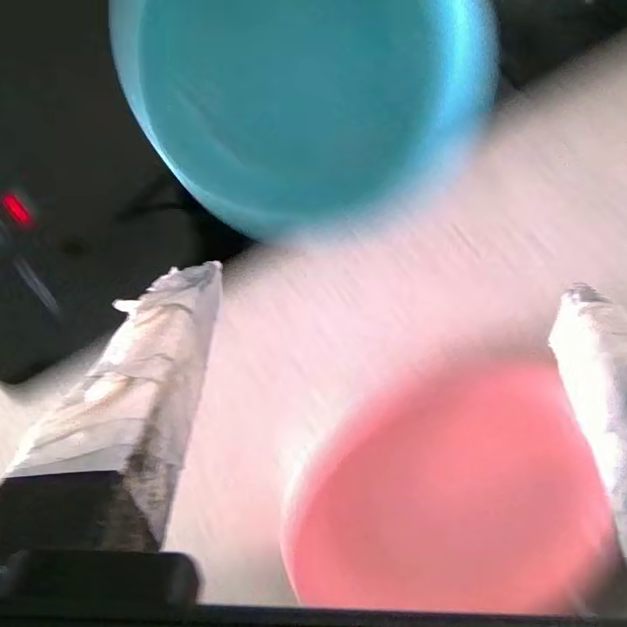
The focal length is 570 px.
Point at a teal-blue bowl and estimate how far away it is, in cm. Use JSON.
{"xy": [299, 104], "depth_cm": 23.9}
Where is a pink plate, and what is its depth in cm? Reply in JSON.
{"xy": [447, 488], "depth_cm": 34.1}
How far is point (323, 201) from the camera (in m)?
0.253
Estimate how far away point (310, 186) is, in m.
0.250
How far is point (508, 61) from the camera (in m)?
0.256
